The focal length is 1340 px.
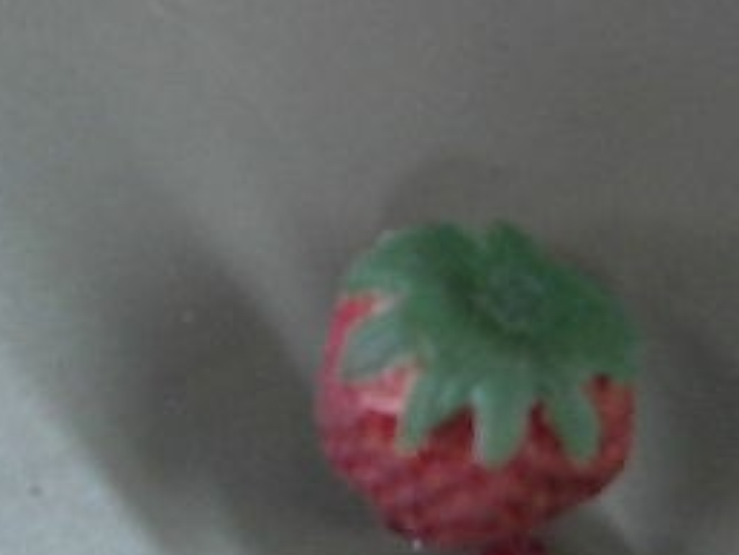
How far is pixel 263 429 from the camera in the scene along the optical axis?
0.152 meters

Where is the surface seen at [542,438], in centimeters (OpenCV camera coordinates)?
(1.6, 1.5, 12.3)

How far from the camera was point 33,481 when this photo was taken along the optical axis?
152 millimetres

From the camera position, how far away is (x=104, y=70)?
14.1cm

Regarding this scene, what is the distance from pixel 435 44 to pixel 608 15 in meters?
0.019

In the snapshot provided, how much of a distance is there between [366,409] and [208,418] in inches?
1.24

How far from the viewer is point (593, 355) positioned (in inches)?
5.05

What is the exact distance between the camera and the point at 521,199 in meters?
0.146

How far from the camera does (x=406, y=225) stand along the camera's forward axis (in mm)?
146

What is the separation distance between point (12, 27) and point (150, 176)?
21 mm

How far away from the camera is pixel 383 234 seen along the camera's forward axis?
0.481 feet

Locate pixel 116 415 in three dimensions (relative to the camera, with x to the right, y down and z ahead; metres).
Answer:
(-0.028, 0.015, 0.150)

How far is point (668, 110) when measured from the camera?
14.5 centimetres

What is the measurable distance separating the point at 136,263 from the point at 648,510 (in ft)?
0.215

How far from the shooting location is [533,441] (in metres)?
0.123

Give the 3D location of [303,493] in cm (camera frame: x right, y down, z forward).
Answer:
(-0.8, 2.5, 15.4)

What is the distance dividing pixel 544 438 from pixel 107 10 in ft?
0.207

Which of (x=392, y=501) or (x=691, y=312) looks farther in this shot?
(x=691, y=312)
